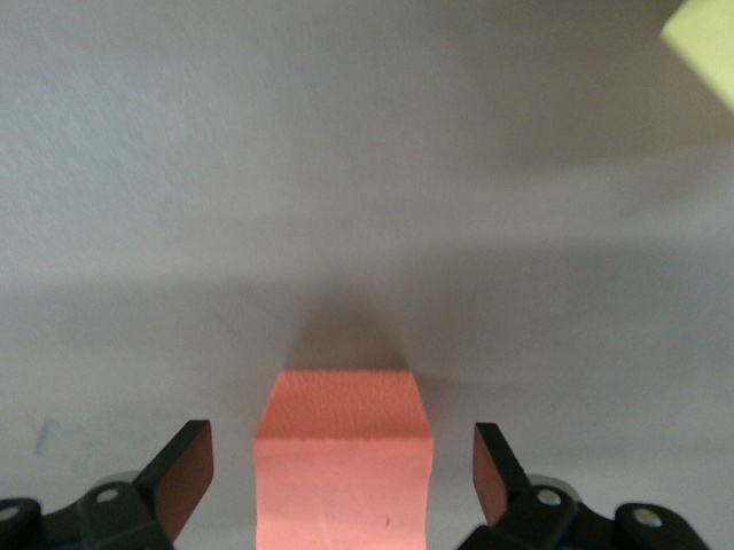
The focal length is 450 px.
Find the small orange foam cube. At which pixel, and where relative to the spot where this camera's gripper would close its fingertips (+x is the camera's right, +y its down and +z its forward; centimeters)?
[341, 458], offset (0.1, -0.6, -2.6)

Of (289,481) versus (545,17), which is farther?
(545,17)

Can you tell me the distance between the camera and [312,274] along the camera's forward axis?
7.59 inches

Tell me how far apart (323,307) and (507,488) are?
10.7cm

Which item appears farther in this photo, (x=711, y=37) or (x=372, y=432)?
(x=711, y=37)

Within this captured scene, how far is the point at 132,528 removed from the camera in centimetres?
8.7

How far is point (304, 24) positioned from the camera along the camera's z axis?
0.574ft

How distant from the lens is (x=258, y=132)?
0.598 ft

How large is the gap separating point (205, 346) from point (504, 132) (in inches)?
6.22

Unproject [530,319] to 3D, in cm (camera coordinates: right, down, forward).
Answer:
(7.1, 1.7, 19.8)

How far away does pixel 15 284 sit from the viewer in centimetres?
19.2

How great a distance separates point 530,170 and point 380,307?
86mm

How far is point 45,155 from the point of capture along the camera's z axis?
0.182 metres

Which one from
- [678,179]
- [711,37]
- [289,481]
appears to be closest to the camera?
[289,481]

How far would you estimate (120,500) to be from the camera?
0.336ft

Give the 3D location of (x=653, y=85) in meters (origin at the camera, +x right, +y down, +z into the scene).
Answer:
(0.116, -0.080, 0.181)

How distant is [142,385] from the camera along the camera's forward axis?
20.0cm

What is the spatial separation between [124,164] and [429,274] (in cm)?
13.6
